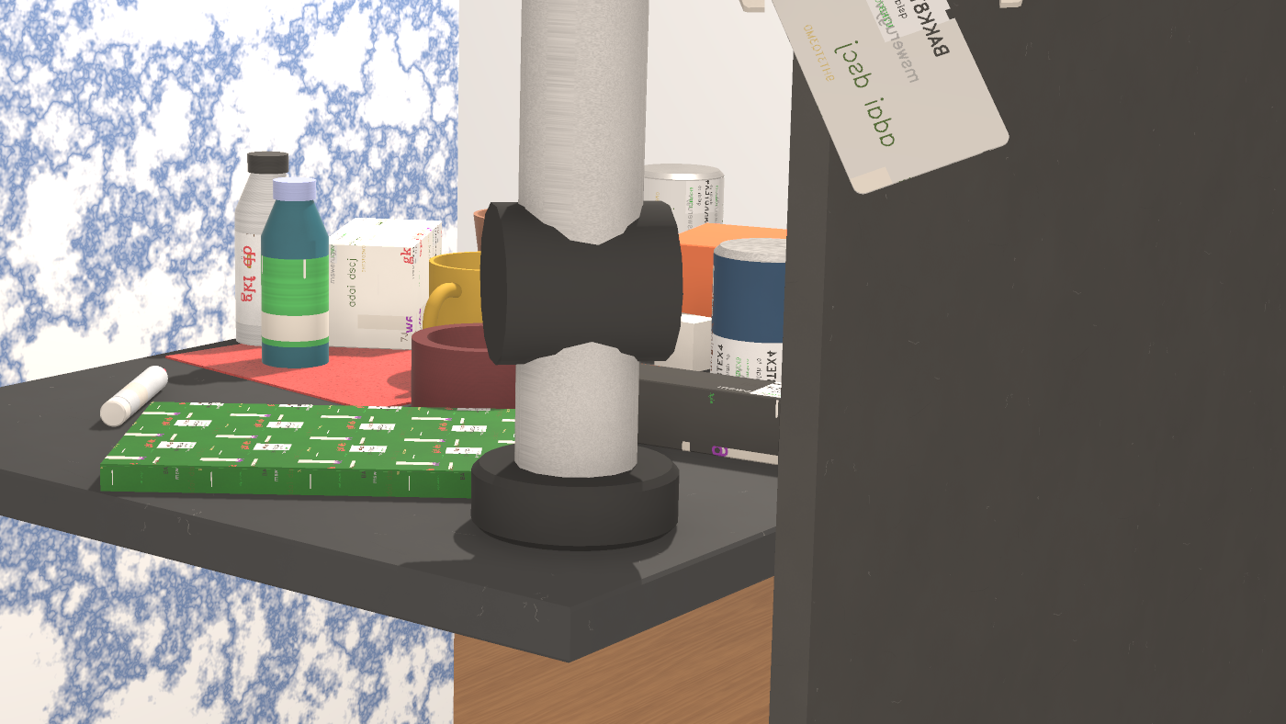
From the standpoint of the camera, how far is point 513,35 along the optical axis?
4.479 meters

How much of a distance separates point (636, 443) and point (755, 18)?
9.958 feet

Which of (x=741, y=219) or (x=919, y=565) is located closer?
(x=919, y=565)

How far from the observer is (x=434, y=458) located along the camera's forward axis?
1.397 m

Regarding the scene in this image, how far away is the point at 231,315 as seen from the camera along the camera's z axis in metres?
2.237

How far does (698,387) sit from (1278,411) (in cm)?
37.9

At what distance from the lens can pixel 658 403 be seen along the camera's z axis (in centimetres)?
149.8

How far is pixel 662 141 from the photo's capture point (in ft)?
14.403

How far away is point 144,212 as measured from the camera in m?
2.130

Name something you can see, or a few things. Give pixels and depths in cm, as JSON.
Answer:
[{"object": "book", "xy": [305, 449], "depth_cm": 141.1}, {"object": "bottle", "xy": [295, 278], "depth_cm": 168.4}]

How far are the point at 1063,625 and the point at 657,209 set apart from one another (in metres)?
0.317

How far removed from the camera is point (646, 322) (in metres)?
1.270

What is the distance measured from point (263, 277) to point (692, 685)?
2.143 metres

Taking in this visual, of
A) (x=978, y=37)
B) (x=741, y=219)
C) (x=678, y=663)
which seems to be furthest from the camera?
(x=741, y=219)

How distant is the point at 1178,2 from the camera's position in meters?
1.328

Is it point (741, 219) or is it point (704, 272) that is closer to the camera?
point (704, 272)

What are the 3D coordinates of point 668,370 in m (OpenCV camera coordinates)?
(0.016, 0.006, 1.529)

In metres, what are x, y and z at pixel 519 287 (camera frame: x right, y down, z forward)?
(-0.064, -0.039, 1.249)
